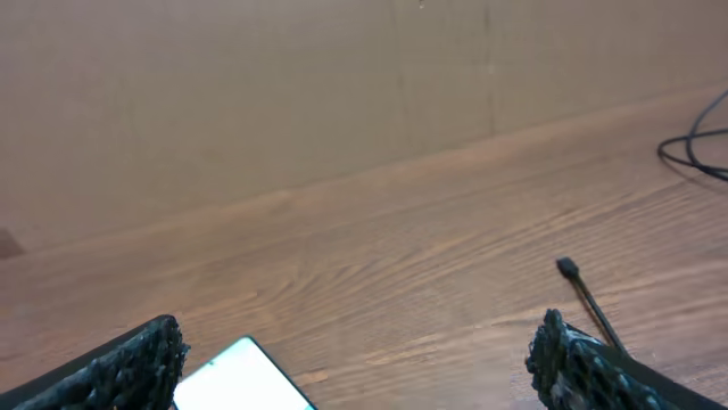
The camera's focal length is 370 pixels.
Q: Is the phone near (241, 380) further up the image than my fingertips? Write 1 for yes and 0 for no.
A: 0.
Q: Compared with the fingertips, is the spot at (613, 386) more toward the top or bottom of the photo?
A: The spot at (613, 386) is nearer the bottom of the photo than the fingertips.
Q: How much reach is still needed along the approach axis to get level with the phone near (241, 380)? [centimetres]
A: Around 13.3 cm forward.
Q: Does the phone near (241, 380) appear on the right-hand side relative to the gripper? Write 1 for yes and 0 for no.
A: 0
